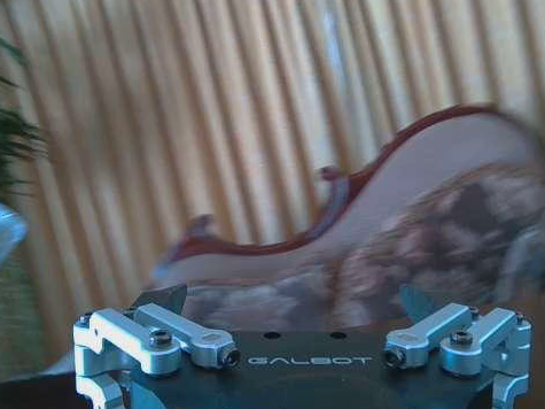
the surface at (26, 207) z-depth - 2.67 metres
the surface at (239, 69) distance from lens - 2.35 metres
excess range of the surface at (275, 10) relative to the surface at (387, 259) - 0.75 metres
the surface at (526, 4) distance from viewpoint - 2.11 metres
